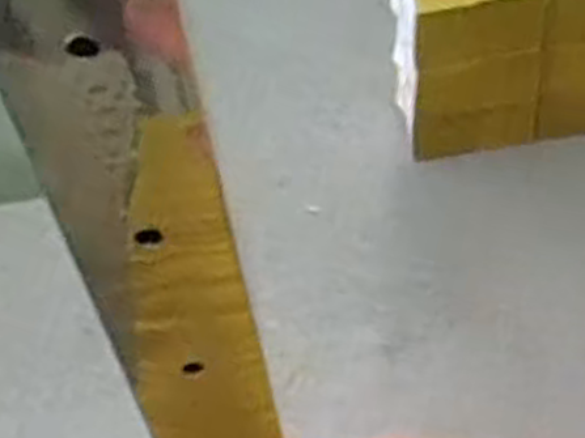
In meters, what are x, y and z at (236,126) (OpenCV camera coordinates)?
(-0.087, -0.159, 1.717)

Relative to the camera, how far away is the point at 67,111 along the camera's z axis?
22.8 centimetres

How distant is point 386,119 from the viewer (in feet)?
5.819

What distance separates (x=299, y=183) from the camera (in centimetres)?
167.2

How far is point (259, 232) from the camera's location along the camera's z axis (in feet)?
5.287

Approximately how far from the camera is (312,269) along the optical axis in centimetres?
156.8

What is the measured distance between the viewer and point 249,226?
5.271ft

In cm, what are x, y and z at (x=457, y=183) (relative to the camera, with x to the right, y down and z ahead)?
(28.7, -6.2, 168.3)

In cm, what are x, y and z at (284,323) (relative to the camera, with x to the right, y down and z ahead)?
(-0.6, 15.3, 148.3)

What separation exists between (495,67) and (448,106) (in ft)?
0.323

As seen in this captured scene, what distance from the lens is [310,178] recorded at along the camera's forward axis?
5.511 ft

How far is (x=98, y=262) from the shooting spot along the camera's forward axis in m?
0.268

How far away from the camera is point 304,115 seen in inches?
69.26

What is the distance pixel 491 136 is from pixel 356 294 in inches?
13.98
